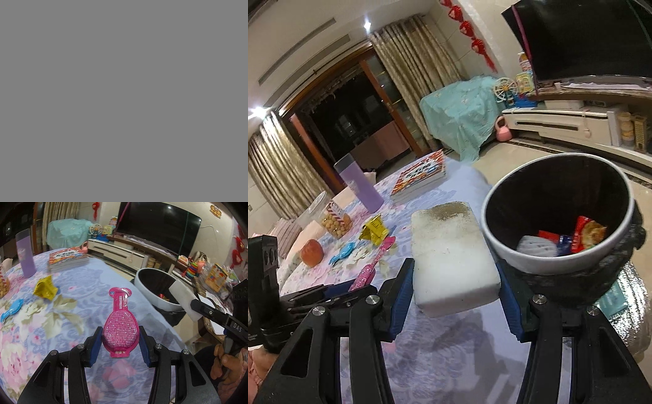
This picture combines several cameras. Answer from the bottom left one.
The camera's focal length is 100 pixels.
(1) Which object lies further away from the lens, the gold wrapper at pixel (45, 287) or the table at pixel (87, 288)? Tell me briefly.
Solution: The table is further away.
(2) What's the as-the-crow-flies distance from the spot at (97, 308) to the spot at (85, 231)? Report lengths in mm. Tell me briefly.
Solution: It's about 1852 millimetres.
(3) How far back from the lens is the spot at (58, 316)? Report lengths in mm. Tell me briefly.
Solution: It's 166 millimetres away.
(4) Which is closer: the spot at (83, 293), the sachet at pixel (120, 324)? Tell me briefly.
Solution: Should be the sachet at pixel (120, 324).
